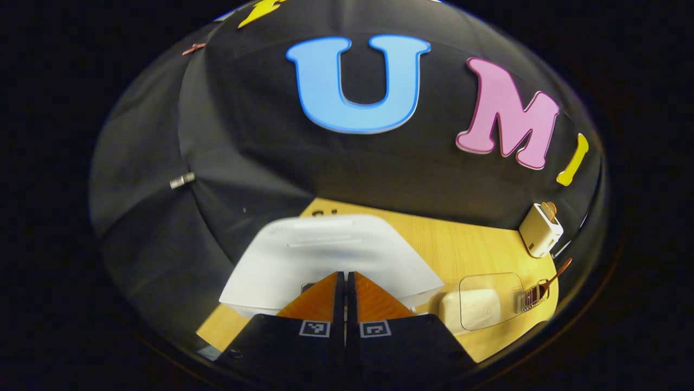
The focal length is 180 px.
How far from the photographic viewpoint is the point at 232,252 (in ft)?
2.145

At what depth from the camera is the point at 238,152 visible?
21.83 inches

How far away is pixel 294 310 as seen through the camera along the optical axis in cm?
8.3

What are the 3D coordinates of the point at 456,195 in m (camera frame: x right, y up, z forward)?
(0.351, 0.015, 0.474)

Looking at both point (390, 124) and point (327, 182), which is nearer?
point (390, 124)

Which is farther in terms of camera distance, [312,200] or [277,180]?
[312,200]

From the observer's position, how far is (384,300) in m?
0.096

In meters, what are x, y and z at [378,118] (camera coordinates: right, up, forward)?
(0.074, 0.217, 0.360)

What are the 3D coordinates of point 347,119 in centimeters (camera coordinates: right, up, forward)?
(0.3, 22.1, 38.1)

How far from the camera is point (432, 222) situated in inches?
23.66

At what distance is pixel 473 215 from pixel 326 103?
2.020 feet

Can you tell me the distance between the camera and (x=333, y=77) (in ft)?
1.025

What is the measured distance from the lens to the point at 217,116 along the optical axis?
1.433 feet

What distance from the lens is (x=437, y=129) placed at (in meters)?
0.341

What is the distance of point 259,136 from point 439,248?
73.8cm

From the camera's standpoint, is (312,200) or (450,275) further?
(312,200)

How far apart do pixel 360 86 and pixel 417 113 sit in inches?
5.91

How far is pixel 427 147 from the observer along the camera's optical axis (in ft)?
1.266

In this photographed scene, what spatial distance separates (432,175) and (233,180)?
0.711 meters

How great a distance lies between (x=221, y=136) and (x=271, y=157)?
0.245m

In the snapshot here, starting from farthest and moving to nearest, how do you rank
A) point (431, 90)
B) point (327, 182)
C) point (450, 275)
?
1. point (327, 182)
2. point (450, 275)
3. point (431, 90)

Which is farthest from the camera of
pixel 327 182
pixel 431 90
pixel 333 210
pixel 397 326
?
pixel 333 210

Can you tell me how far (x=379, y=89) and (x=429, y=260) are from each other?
53.6cm
